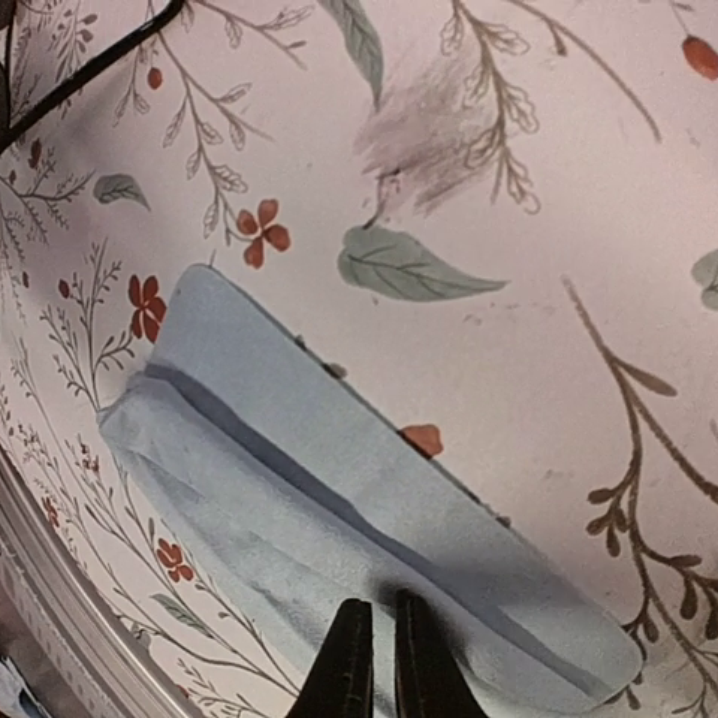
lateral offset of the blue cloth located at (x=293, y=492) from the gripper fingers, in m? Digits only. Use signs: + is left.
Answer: 0.020
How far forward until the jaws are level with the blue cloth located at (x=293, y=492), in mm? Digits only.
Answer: 26
